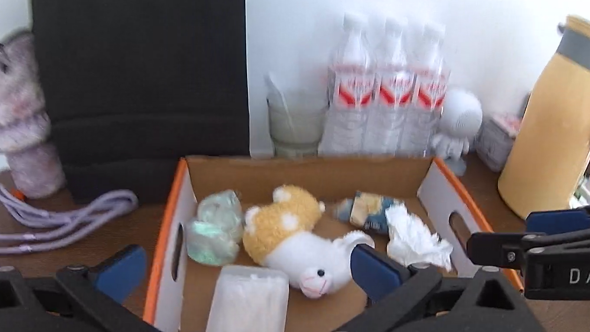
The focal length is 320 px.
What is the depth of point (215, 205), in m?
0.322
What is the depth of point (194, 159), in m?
0.373
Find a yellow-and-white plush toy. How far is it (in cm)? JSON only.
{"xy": [285, 228], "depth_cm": 30.6}
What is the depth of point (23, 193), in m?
0.417
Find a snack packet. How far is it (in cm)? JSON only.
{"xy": [365, 211], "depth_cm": 36.7}
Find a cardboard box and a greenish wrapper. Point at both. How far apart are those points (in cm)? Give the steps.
Cardboard box: at (167, 224), depth ≈ 28.9 cm
Greenish wrapper: at (218, 224), depth ≈ 31.6 cm
Difference across the image ≈ 4.4 cm
Depth difference = 31.6 - 28.9 = 2.7 cm
Straight-line distance = √(difference across the image² + depth difference²) = √(4.4² + 2.7²) = 5.2 cm
